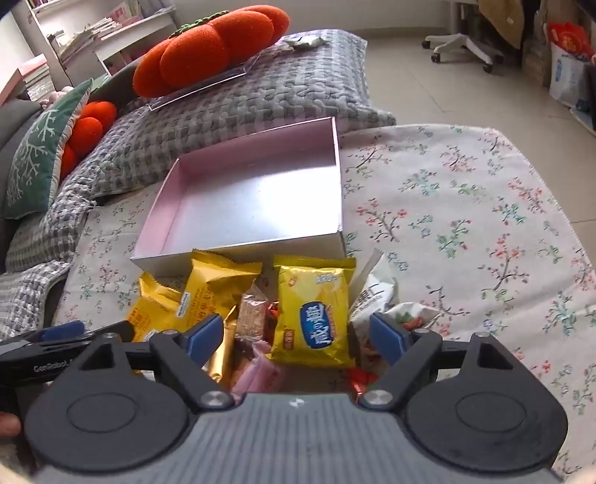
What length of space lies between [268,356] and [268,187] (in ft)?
0.747

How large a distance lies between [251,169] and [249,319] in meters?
0.248

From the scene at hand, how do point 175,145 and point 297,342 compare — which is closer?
point 297,342

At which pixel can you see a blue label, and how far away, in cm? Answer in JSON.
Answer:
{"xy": [317, 317], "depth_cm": 18.5}

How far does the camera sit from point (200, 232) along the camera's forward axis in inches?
13.72

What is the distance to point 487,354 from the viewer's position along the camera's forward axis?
0.239ft

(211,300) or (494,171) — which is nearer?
(211,300)

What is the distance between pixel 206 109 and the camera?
415 millimetres

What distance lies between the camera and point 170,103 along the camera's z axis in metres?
0.505

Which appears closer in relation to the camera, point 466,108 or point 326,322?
point 326,322

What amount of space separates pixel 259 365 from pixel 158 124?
18.99 inches

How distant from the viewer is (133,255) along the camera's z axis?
29.8 centimetres

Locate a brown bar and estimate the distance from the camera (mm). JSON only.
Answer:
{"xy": [251, 317], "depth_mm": 213}

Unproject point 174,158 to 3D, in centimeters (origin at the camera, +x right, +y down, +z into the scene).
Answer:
(-21.2, -16.7, 43.5)

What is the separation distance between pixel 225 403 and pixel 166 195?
1.233 feet

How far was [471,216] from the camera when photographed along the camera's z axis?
0.830 ft

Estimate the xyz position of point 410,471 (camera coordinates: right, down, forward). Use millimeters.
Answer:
(20, 38, 33)

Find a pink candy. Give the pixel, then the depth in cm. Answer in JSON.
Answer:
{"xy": [257, 368], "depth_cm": 19.1}

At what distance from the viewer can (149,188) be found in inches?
17.82

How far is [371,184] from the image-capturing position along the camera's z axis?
31.2 cm
